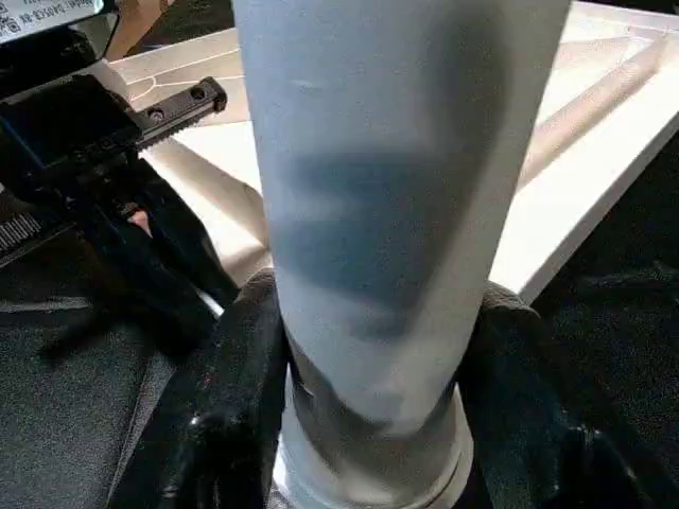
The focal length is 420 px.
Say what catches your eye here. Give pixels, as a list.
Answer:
- white label (48, 16)

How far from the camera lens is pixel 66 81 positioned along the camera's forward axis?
16.4cm

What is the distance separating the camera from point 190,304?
0.617 ft

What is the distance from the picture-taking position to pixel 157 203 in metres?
0.184

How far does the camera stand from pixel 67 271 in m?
0.244

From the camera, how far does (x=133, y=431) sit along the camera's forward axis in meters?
0.177

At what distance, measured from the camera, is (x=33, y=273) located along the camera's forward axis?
0.800 ft
